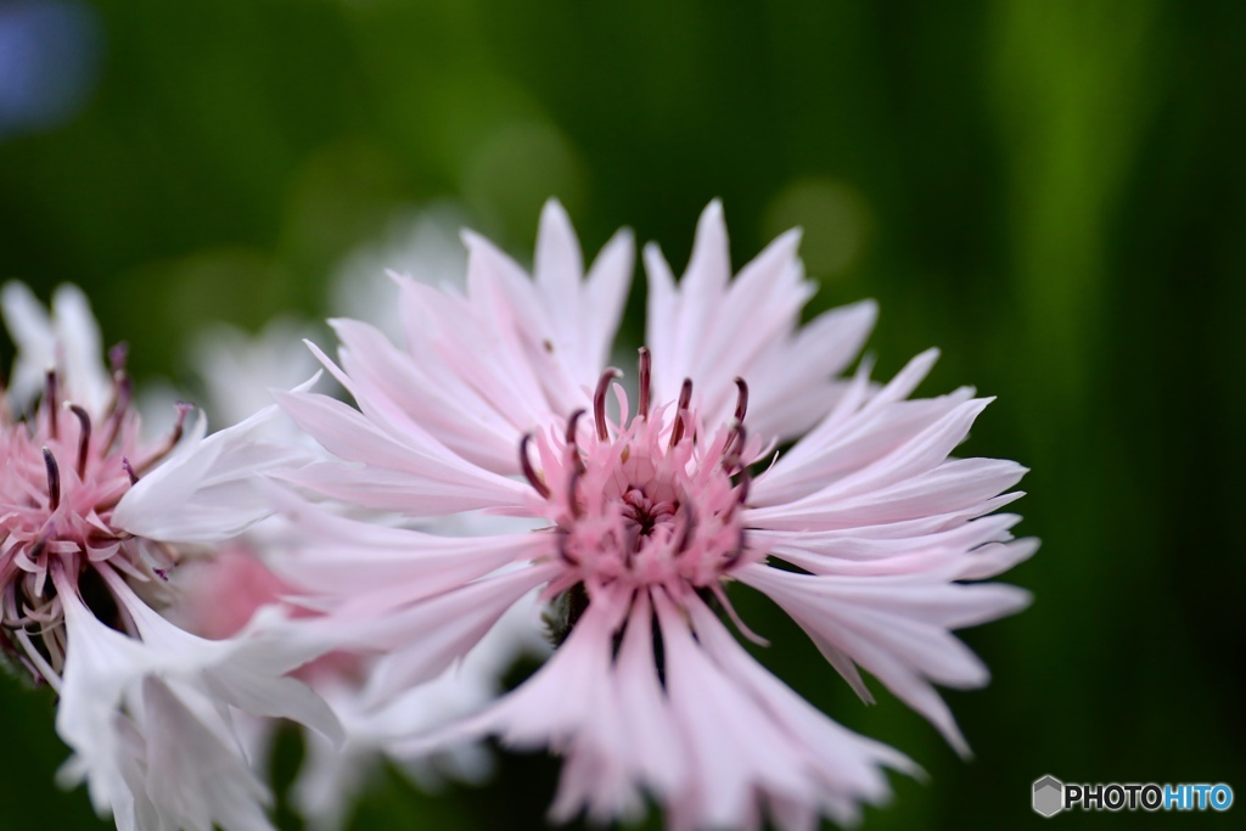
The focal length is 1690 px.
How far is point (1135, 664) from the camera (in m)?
0.154
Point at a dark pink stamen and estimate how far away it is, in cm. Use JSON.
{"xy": [83, 437], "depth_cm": 10.5}
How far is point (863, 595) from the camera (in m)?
0.092
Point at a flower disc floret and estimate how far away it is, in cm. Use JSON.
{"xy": [641, 490], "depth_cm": 10.1}
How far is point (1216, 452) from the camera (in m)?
0.156
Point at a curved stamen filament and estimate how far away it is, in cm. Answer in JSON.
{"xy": [602, 402], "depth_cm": 10.1}
